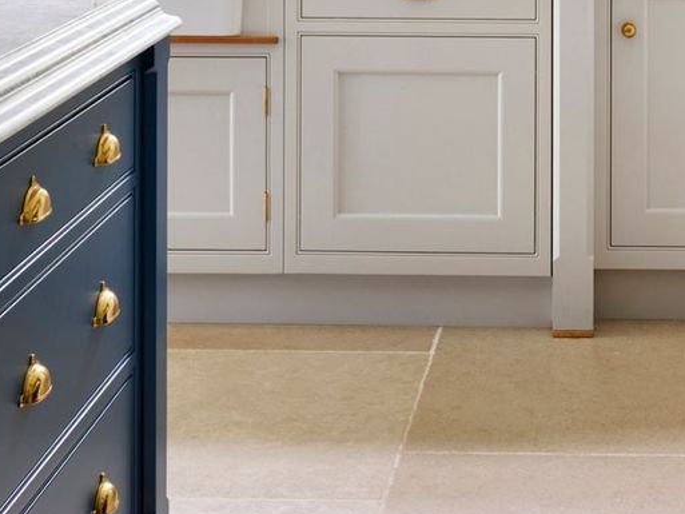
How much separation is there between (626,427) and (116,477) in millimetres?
1310

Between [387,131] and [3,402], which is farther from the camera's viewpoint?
[387,131]

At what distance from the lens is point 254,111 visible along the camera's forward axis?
4.11 meters

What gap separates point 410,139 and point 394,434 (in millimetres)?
874

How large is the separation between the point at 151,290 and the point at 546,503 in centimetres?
86

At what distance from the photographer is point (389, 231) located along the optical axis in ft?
13.6

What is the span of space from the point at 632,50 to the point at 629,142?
191 millimetres

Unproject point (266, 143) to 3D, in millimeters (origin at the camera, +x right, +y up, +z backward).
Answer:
(-158, 236, -4121)

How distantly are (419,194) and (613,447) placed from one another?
0.94 metres

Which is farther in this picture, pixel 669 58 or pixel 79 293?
pixel 669 58

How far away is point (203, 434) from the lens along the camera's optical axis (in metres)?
3.42

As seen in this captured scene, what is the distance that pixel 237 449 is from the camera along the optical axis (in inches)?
132

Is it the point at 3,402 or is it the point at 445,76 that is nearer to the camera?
the point at 3,402

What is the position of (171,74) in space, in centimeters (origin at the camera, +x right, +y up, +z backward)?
(-35, 37, -404)

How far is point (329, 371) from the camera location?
3.86 metres

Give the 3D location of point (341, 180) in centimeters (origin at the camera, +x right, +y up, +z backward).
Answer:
(0, 16, -415)

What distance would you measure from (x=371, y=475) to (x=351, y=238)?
1029 mm

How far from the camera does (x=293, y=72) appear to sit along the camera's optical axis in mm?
4091

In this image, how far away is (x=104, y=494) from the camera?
7.58 feet

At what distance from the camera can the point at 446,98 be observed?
4097 mm

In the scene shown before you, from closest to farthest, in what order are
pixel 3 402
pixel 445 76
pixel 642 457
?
pixel 3 402, pixel 642 457, pixel 445 76

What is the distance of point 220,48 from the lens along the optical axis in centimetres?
407

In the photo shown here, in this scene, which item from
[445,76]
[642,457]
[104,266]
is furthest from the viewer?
[445,76]
